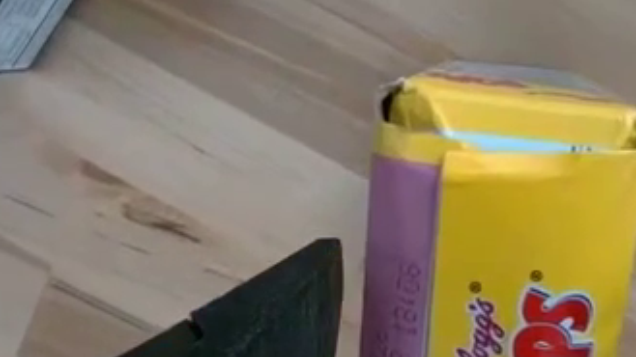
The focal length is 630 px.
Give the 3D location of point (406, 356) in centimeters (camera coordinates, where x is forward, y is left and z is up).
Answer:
(9.2, -1.3, -2.6)

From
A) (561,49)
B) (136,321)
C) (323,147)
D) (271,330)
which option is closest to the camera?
(271,330)

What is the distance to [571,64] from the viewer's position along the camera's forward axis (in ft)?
0.630

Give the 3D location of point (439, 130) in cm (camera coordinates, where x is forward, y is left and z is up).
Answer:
(8.4, -1.7, 0.7)

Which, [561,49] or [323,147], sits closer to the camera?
[561,49]

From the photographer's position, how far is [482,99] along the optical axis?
0.274 feet

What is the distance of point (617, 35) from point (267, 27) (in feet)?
0.382

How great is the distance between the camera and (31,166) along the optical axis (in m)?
0.255

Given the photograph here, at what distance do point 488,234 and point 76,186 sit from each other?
7.91 inches

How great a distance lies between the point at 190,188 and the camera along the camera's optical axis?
239 mm

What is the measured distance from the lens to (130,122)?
24.0 cm

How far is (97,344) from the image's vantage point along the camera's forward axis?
0.871ft

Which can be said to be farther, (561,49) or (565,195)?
(561,49)

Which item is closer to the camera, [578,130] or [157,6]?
[578,130]

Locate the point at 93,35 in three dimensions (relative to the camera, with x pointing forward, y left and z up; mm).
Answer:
(236, 76, 50)

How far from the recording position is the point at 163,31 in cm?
22.8

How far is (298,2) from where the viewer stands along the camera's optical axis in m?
0.213

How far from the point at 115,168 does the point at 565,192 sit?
0.644ft

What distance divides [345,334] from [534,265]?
16.2 centimetres

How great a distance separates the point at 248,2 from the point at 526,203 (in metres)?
0.159

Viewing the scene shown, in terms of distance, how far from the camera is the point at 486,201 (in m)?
0.082

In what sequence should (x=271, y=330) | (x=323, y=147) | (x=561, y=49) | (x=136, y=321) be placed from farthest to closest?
(x=136, y=321) > (x=323, y=147) > (x=561, y=49) > (x=271, y=330)

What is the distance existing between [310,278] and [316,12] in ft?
0.461
